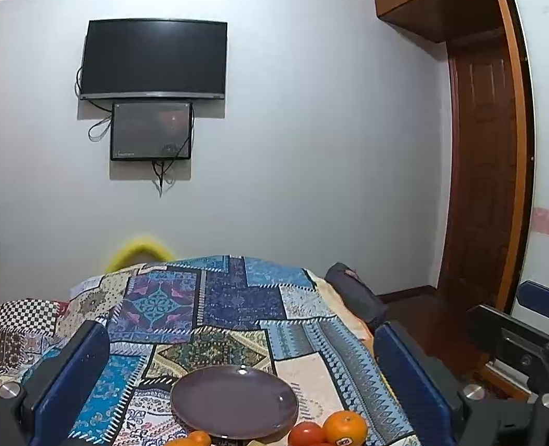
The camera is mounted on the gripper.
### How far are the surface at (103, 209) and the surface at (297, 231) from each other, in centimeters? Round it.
~107 cm

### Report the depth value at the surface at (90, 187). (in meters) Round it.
~1.39 m

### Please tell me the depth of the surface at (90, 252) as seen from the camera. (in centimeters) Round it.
~144 cm

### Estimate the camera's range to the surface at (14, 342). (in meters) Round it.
~0.69 m

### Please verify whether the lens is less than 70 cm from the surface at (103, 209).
nope

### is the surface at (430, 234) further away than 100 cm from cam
yep

